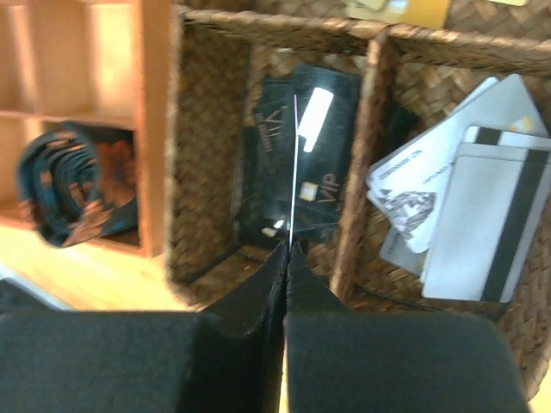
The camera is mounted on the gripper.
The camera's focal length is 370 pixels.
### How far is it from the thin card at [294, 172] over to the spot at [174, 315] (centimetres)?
Somewhere around 21cm.

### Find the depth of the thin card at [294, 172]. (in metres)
Roughly 0.24m from the viewpoint.

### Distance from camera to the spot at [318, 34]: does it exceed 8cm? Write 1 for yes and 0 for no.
1

